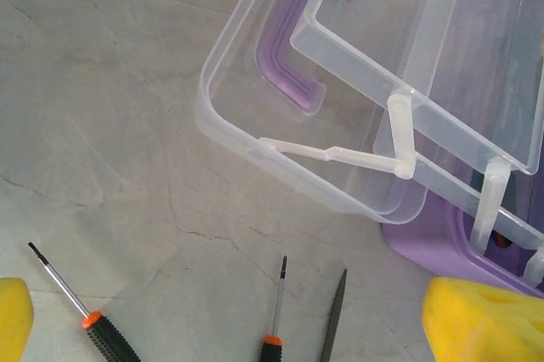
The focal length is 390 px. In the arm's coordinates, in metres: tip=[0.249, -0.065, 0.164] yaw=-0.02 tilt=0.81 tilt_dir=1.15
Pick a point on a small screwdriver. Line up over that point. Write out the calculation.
Small screwdriver: at (108, 340)
Going straight down, the gripper lands at: (128, 277)
Error right in the picture ≈ -0.010 m
Error up in the picture ≈ -0.031 m
Picture right, in the arm's axes = (cos(yaw), sin(yaw)) = (cos(-0.02), sin(-0.02)) = (1.000, -0.020)
Picture up, in the arm's axes = (-sin(yaw), cos(yaw)) = (0.020, 1.000)
Move = error right × picture right + error up × picture up = -0.010 × (1.000, -0.020) + (-0.031) × (0.020, 1.000) = (-0.011, -0.031) m
New position = tip + move = (0.249, -0.065) + (-0.011, -0.031) = (0.238, -0.096) m
Distance to move = √((-0.011)² + (-0.031)²) = 0.033 m
Lined up to begin with (within 0.02 m)? 0.033 ≥ 0.02, so no
